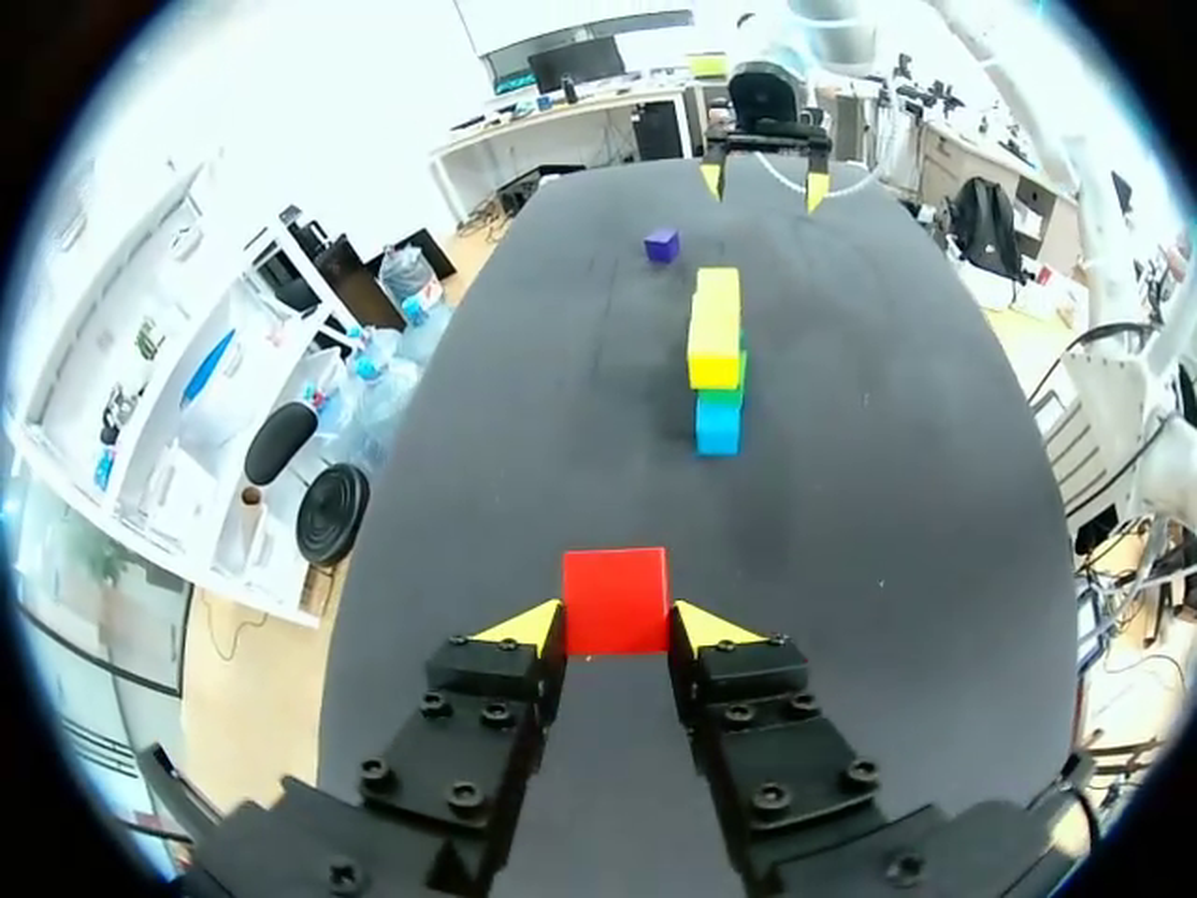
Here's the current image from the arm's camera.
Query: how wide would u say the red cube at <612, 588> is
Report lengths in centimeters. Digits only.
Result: 3.0
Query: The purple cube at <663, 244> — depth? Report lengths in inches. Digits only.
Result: 16.0
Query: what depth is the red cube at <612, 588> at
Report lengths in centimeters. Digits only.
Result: 10.8
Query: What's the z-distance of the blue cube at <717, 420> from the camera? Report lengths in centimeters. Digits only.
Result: 26.8
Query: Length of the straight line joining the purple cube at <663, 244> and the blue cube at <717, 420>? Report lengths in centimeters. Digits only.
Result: 26.0
